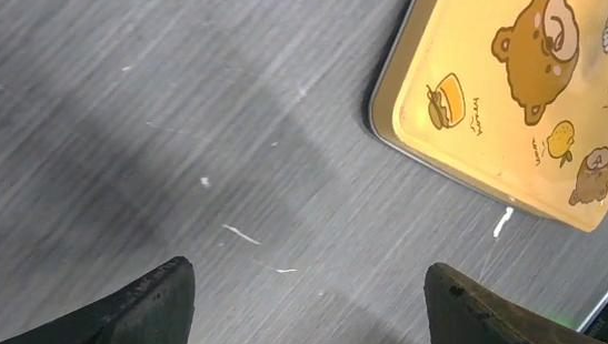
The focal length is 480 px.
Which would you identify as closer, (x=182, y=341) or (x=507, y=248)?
(x=182, y=341)

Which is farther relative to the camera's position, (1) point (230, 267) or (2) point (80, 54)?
(1) point (230, 267)

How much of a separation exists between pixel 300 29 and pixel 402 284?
12.7 centimetres

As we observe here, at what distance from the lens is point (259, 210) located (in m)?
0.169

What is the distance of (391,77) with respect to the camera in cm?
16.8

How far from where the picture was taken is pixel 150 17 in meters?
0.133

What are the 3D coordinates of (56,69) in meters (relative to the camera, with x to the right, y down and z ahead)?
(-0.063, -0.026, 0.125)

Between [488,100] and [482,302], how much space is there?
11.3cm

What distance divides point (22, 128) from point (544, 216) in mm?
239

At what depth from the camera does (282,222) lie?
17.6 centimetres

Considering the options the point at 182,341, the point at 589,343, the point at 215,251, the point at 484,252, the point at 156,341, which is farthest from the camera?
the point at 484,252

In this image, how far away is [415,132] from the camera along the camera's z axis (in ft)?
0.573

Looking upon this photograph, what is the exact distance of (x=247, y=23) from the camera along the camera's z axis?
0.147 metres

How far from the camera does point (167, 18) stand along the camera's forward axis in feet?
0.443

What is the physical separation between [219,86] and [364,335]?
13.5cm

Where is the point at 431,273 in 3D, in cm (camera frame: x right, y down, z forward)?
(3.7, 2.9, 13.6)

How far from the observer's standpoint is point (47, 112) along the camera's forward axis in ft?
0.416

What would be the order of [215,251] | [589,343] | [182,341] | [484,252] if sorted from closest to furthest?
1. [589,343]
2. [182,341]
3. [215,251]
4. [484,252]

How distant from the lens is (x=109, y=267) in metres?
0.147

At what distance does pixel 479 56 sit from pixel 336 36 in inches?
2.28

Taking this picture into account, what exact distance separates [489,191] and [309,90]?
0.352ft

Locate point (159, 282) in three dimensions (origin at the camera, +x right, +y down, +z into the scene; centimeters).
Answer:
(-3.6, 2.7, 11.8)

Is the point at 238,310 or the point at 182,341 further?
the point at 238,310
